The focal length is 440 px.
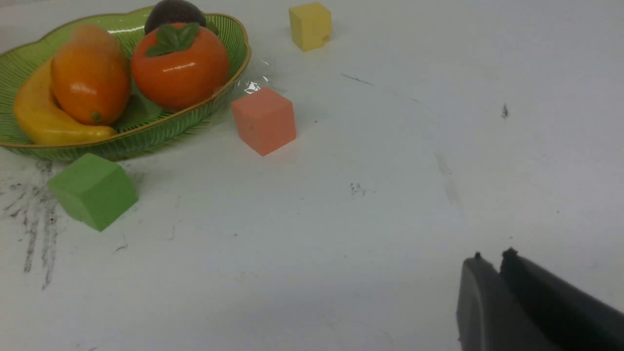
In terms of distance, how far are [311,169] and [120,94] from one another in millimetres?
181

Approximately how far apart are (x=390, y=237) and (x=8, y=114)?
1.162ft

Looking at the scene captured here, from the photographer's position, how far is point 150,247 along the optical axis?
0.293m

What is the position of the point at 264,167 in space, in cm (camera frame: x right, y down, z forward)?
(-4.5, -1.3, 34.7)

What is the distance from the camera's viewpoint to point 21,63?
1.443ft

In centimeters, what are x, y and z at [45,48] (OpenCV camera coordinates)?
(-27.8, -13.7, 44.7)

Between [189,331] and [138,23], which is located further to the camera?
[138,23]

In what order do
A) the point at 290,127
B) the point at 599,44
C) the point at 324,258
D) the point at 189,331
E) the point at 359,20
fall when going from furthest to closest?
the point at 359,20 → the point at 599,44 → the point at 290,127 → the point at 324,258 → the point at 189,331

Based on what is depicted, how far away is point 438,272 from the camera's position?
0.263 metres

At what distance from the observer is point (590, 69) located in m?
0.423

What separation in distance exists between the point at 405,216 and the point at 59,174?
23.7 centimetres

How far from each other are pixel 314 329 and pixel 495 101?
26.7cm

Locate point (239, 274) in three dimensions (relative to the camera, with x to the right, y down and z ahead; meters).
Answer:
(-0.051, 0.056, 0.272)

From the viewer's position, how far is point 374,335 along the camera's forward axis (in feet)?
0.774

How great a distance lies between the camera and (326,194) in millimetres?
319

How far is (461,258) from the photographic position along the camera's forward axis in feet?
0.885

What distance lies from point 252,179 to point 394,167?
0.108m

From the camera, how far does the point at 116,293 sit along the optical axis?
26.8cm

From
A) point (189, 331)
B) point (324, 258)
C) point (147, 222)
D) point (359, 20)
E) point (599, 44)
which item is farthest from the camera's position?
point (359, 20)

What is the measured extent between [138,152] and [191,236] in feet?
0.376

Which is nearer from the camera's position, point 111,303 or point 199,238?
point 111,303

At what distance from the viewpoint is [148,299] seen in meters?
0.263

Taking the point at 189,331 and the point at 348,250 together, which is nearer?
the point at 189,331
